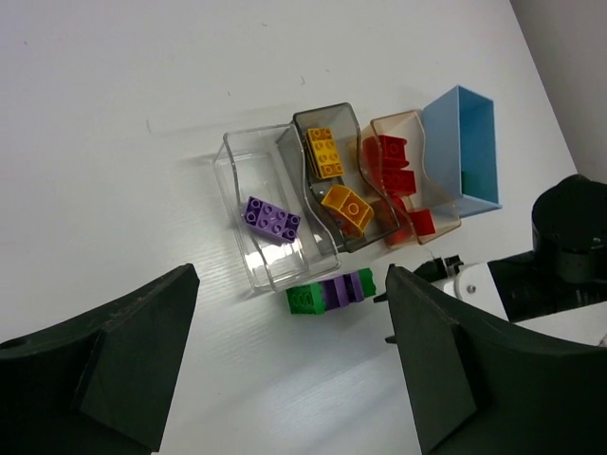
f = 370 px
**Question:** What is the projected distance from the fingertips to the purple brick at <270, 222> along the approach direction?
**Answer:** In the pointing direction, the distance still to close between the jaws and the purple brick at <270, 222> is 7.2 inches.

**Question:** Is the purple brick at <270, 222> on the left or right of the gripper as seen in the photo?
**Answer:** The lateral correction needed for the purple brick at <270, 222> is to the left.

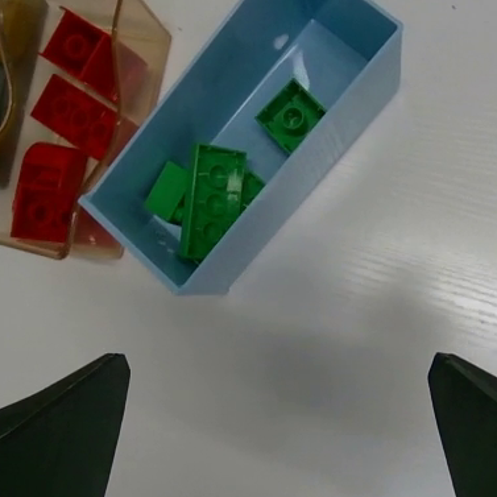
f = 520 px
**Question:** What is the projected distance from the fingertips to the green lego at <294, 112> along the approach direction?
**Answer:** In the pointing direction, the distance still to close between the jaws and the green lego at <294, 112> is 7.6 inches.

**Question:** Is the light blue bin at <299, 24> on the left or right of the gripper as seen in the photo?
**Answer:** The lateral correction needed for the light blue bin is to the right.

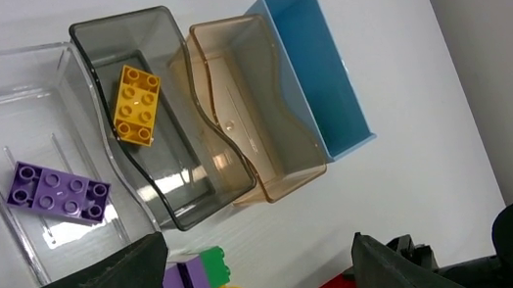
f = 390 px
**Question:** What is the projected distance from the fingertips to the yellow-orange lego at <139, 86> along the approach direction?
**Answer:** In the pointing direction, the distance still to close between the jaws and the yellow-orange lego at <139, 86> is 7.8 inches.

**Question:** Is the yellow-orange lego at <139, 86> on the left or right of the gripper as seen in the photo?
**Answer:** The lateral correction needed for the yellow-orange lego at <139, 86> is to the left.

